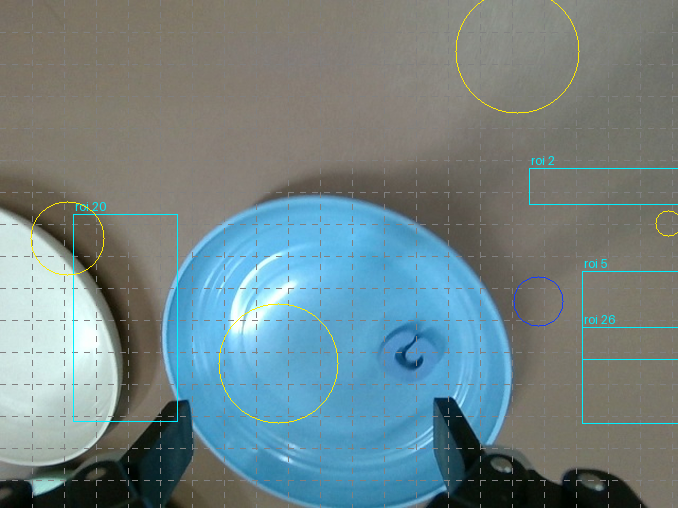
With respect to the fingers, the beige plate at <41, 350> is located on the left.
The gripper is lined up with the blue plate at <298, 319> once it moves 15 mm left and 11 mm up.
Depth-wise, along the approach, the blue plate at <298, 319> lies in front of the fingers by 89 mm.
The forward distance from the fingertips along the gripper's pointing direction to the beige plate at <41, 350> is 134 mm.
